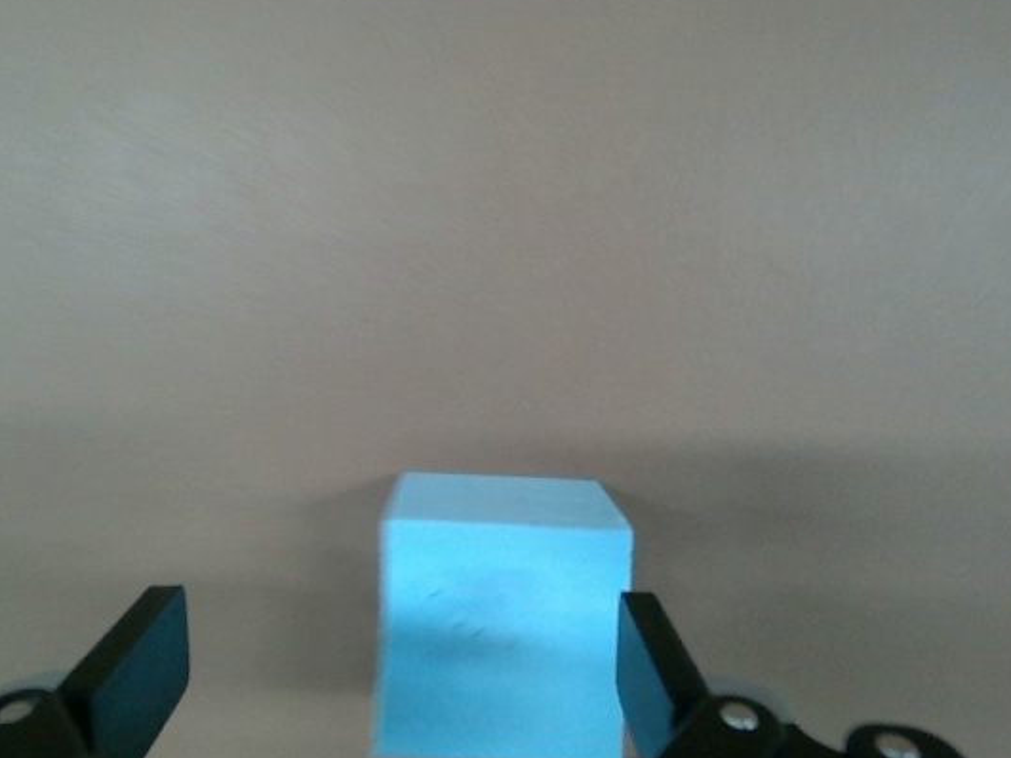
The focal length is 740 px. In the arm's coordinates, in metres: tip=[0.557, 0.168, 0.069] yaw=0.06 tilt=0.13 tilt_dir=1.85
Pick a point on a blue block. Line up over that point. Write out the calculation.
Blue block: at (503, 614)
Spot straight below the gripper: (411, 597)
Error right in the picture ≈ 0.021 m
Error up in the picture ≈ -0.004 m
Picture right, in the arm's axes = (cos(yaw), sin(yaw)) = (cos(0.06), sin(0.06)) = (0.998, 0.060)
Picture up, in the arm's axes = (-sin(yaw), cos(yaw)) = (-0.060, 0.998)
Move = error right × picture right + error up × picture up = 0.021 × (0.998, 0.060) + (-0.004) × (-0.060, 0.998) = (0.021, -0.003) m
New position = tip + move = (0.557, 0.168) + (0.021, -0.003) = (0.578, 0.165) m
Length of the move = √(0.021² + (-0.003)²) = 0.021 m
Lined up to begin with (within 0.02 m)? 0.021 ≥ 0.02, so no
